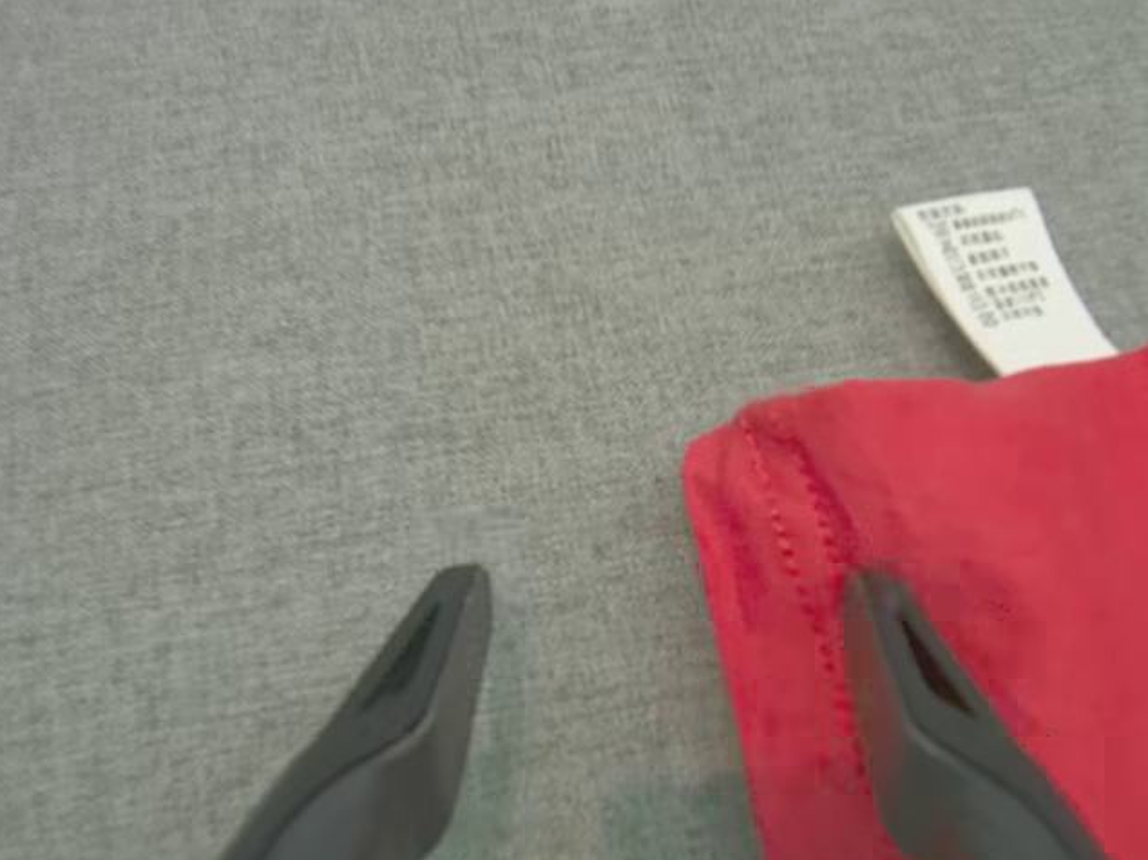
the label at pixel (975,236) len: 30 mm
measured depth of the label at pixel (975,236): 134 mm
